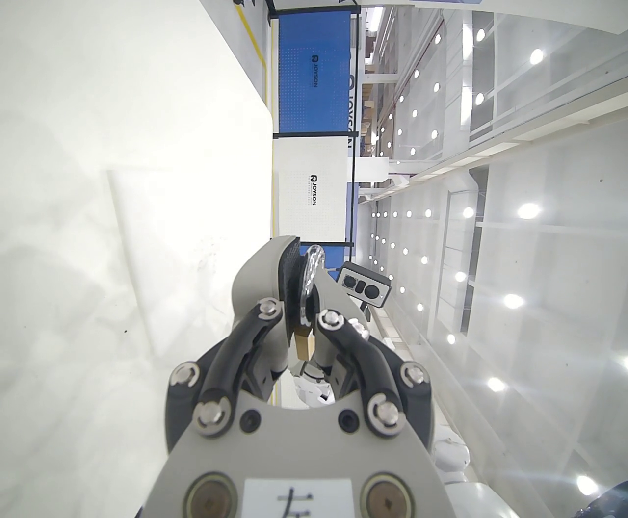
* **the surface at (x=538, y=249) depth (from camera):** 3.51 metres.
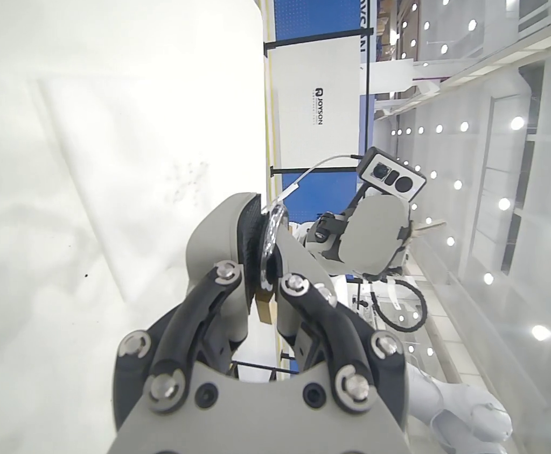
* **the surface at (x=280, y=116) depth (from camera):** 2.99 metres.
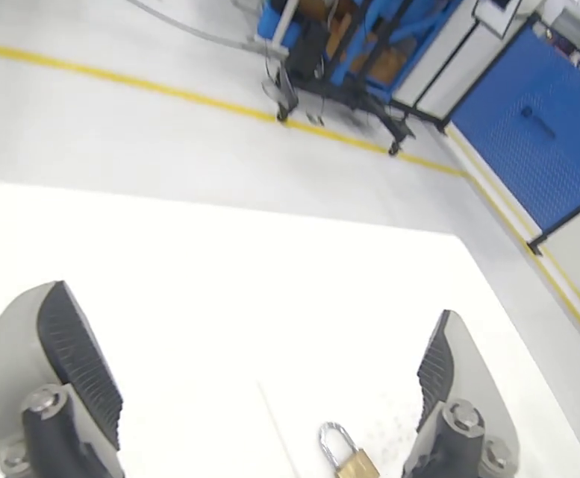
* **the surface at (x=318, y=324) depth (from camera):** 0.44 metres.
